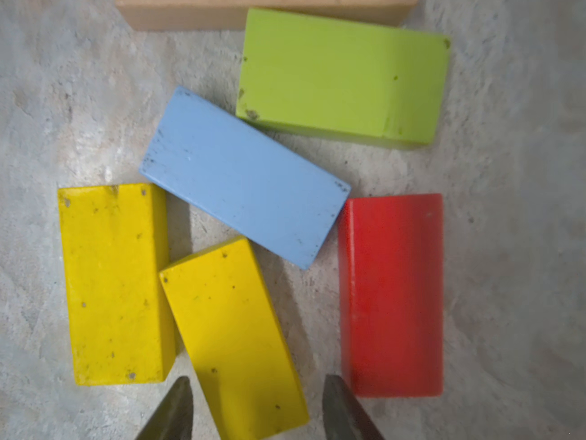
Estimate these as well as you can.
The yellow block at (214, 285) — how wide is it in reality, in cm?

3.0 cm.

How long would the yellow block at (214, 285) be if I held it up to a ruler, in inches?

2.4 in.

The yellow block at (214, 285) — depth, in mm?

96 mm.

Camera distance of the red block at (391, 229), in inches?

3.7 in.

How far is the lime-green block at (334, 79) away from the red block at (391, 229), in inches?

1.8 in.

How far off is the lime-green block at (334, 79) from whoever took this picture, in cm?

9.2 cm.

